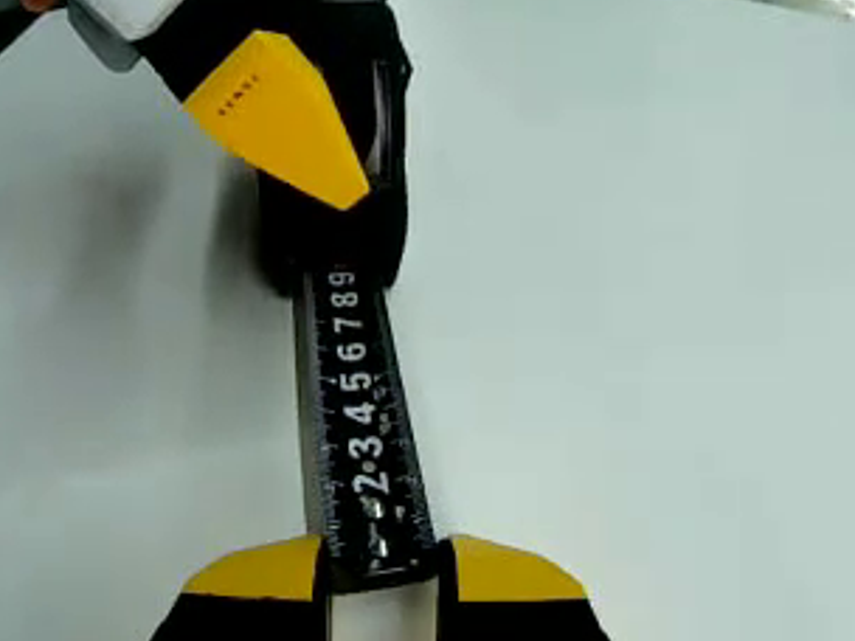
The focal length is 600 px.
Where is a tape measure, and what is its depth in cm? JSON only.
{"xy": [364, 482], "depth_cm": 12.1}
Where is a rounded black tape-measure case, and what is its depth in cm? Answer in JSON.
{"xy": [344, 26], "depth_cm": 15.4}
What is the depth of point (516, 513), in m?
0.134
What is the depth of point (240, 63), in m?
0.133
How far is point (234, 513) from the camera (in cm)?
13.2
